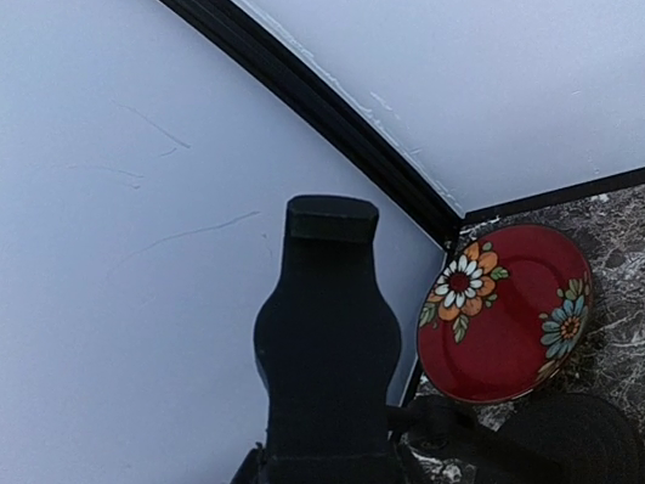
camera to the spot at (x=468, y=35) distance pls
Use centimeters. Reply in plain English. The spot at (x=468, y=35) is at a depth of 27.8 centimeters.
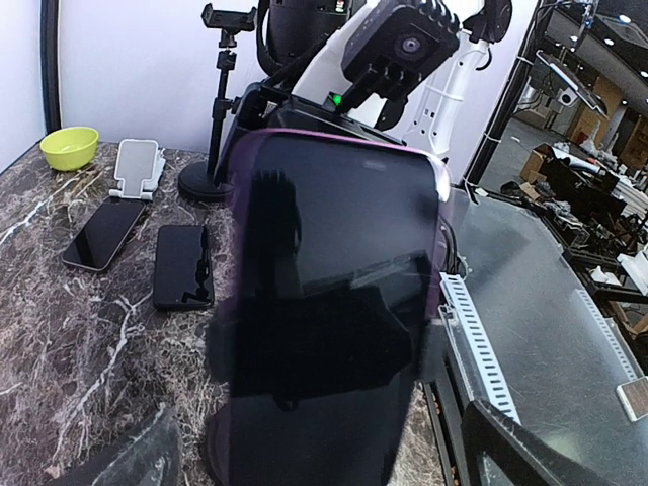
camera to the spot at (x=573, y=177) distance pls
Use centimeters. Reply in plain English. The spot at (x=573, y=177) is at a depth of 277.7 centimeters.
